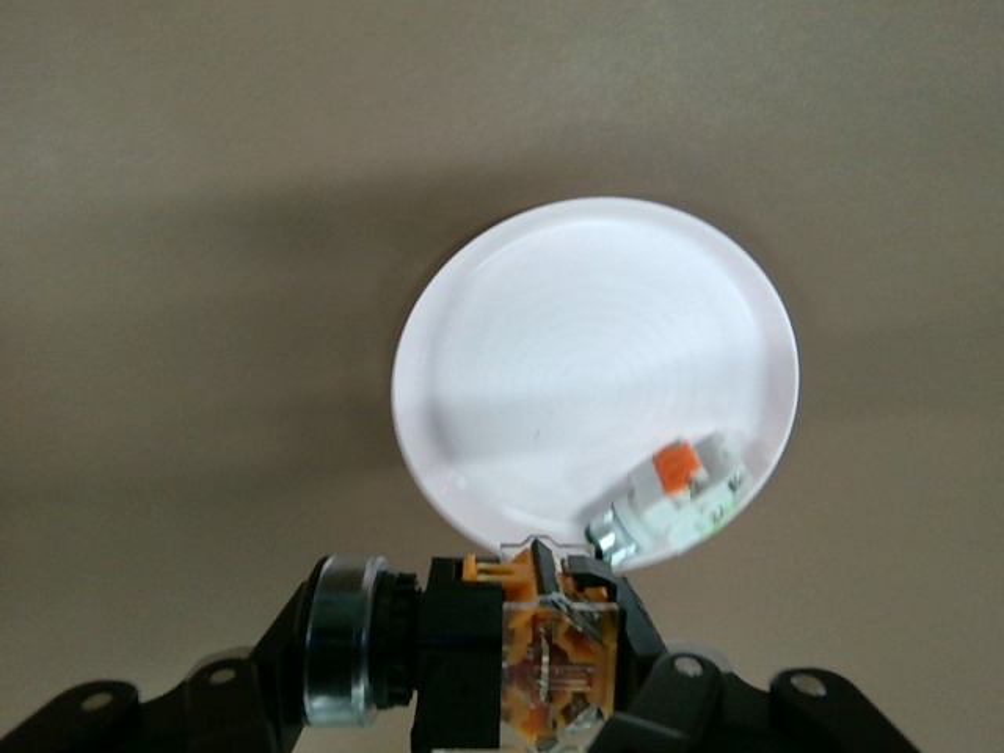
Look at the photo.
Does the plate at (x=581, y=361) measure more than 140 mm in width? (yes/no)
yes
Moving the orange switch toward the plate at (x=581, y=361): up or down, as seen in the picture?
up
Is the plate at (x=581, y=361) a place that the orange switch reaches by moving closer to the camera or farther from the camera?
farther
